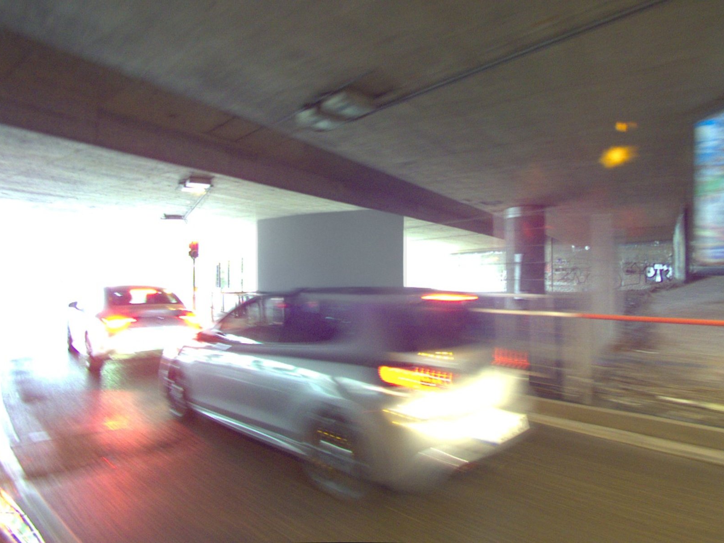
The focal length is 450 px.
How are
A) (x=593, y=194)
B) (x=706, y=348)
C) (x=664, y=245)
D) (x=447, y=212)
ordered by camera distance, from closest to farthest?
1. (x=706, y=348)
2. (x=593, y=194)
3. (x=447, y=212)
4. (x=664, y=245)

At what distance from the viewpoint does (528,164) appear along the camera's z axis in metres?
12.2

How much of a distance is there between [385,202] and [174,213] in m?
9.86

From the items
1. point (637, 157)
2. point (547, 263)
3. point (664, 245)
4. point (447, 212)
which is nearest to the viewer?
point (637, 157)

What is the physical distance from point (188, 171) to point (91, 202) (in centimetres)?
705

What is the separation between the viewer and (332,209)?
20.8m

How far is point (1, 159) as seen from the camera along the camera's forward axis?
1114 centimetres

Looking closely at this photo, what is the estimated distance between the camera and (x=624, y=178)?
47.0ft

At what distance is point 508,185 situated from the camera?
14950 mm

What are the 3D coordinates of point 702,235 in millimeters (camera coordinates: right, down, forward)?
(6135, -631, 8298)

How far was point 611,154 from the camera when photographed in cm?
1149

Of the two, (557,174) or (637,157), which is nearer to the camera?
(637,157)

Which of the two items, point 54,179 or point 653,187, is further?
point 653,187

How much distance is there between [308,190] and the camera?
1676cm

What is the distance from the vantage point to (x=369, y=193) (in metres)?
20.4

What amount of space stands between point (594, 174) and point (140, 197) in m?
15.6

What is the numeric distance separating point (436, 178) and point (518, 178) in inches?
100

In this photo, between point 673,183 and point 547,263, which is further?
point 547,263

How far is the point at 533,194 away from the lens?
658 inches

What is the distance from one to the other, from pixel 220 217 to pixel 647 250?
3633 centimetres

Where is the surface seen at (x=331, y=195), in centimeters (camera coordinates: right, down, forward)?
(-123, -297, 1802)

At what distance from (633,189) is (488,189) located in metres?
5.27

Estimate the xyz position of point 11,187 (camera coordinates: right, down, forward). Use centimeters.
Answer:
(-1135, -265, 1431)
